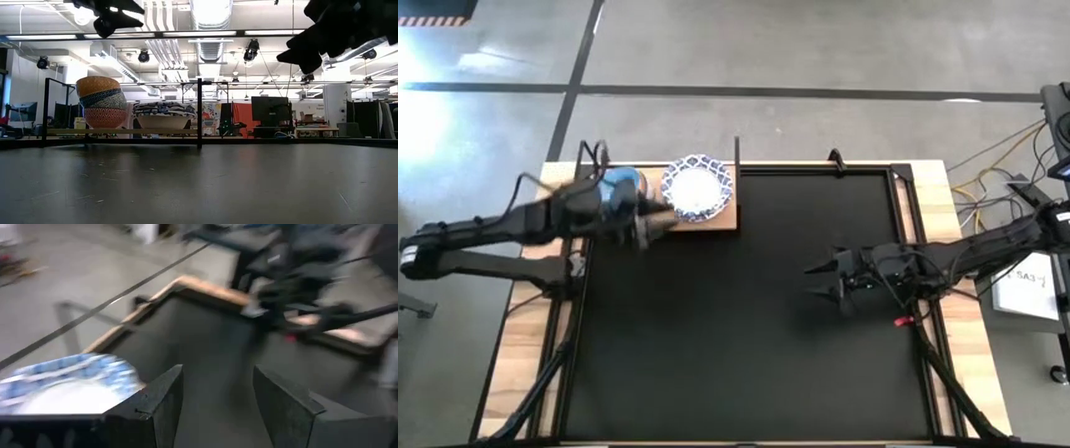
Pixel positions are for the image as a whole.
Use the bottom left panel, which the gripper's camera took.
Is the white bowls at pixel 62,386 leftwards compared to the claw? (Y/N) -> Y
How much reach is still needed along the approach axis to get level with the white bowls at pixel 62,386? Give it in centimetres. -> 17.1 centimeters.
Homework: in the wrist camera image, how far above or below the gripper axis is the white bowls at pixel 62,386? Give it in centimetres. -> 12.4 centimeters down relative to the gripper axis.
